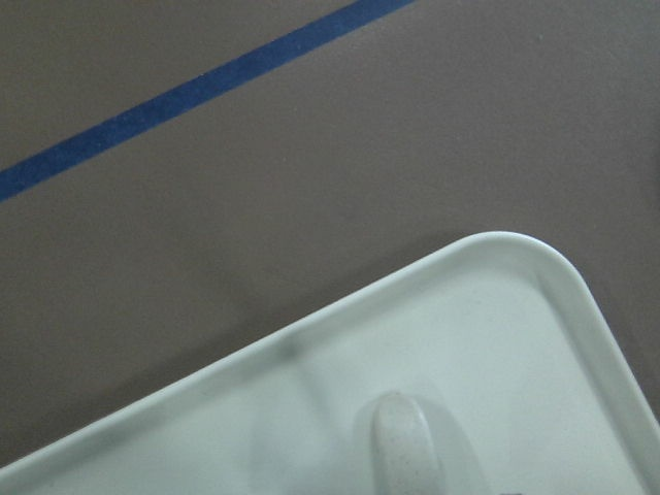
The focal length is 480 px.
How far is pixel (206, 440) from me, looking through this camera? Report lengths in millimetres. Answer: 160 mm.
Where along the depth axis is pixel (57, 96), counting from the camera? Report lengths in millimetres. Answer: 169 mm.
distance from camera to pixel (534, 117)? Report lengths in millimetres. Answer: 183 mm.
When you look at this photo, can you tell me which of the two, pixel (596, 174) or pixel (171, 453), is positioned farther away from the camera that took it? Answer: Pixel (596, 174).
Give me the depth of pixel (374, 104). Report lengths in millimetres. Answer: 178 mm.
